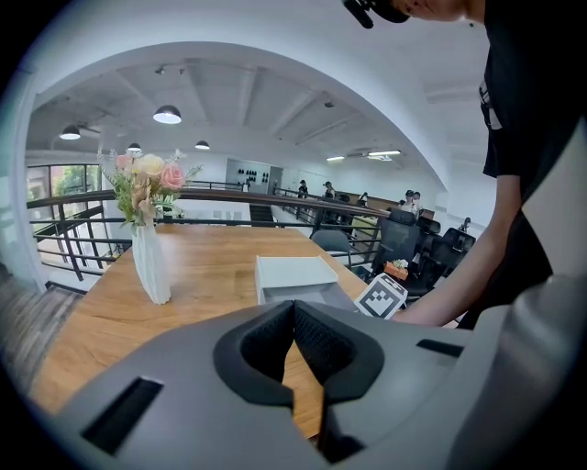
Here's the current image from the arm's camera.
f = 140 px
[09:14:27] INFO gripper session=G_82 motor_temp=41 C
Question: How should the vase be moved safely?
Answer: Grip it gently around its body and keep it upright so it doesn't tip or drop the flowers.

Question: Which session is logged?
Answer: The logged session is G_82.

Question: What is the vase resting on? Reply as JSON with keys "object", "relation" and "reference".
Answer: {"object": "vase", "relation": "on", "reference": "wooden table"}

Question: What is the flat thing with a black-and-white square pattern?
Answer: It is a card or panel with a printed marker that looks like a fiducial tag.

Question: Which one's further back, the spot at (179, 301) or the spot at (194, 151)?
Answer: spot at (194, 151)

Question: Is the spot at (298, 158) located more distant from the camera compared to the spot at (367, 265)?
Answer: yes

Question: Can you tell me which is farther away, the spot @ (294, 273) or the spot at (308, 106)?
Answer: spot at (308, 106)

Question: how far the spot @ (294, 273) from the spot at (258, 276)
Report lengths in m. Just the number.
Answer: 0.1

